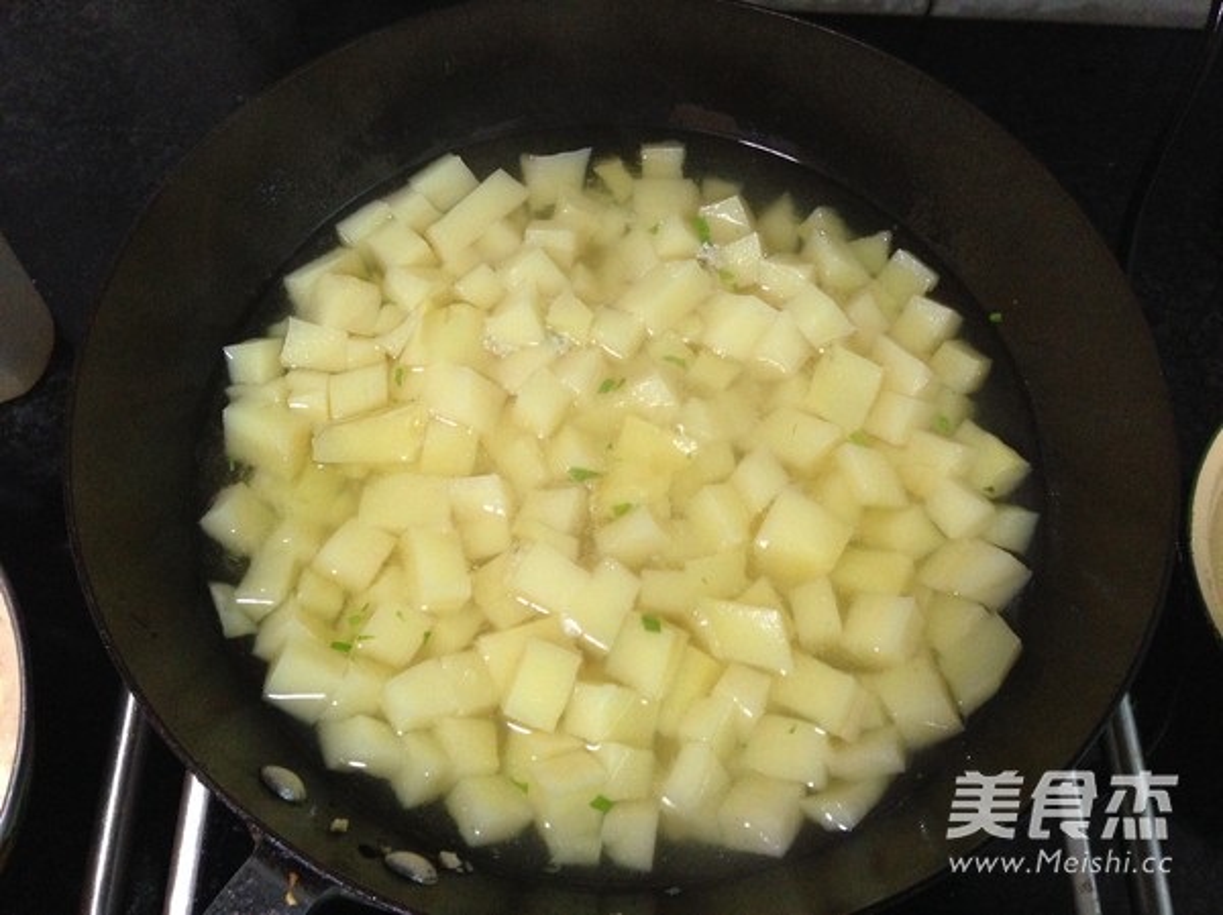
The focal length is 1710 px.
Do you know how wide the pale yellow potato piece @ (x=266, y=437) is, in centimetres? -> 2
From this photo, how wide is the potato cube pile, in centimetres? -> 21
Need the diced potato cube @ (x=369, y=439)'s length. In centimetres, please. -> 3
